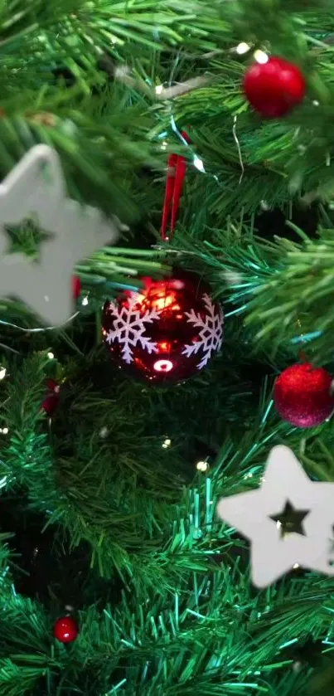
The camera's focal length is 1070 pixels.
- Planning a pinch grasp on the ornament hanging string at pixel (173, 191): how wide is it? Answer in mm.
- 9mm.
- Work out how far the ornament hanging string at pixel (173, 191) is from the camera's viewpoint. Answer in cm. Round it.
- 55cm.
